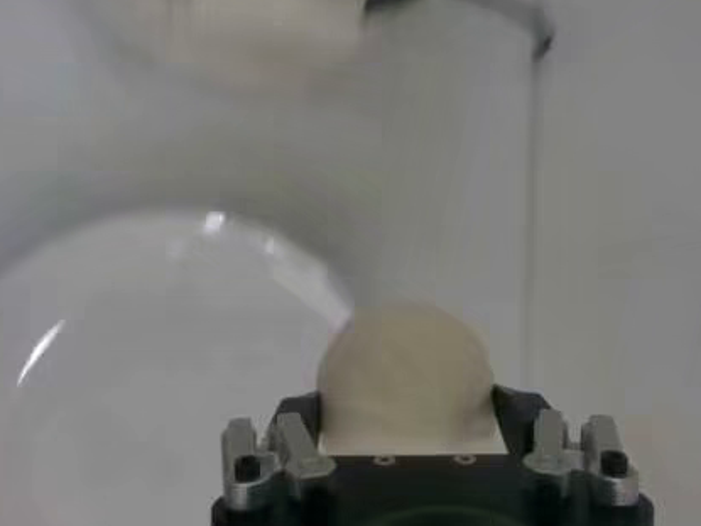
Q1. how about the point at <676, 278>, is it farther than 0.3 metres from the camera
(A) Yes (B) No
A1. A

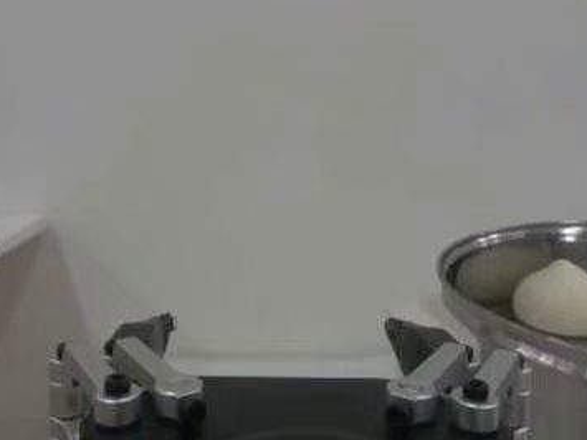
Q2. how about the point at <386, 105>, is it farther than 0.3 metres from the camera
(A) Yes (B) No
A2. A

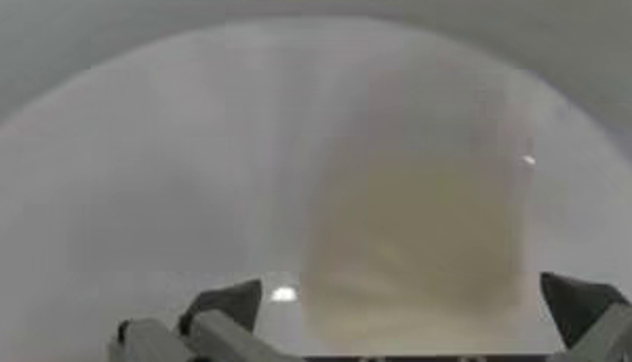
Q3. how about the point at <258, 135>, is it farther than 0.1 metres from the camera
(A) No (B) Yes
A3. B

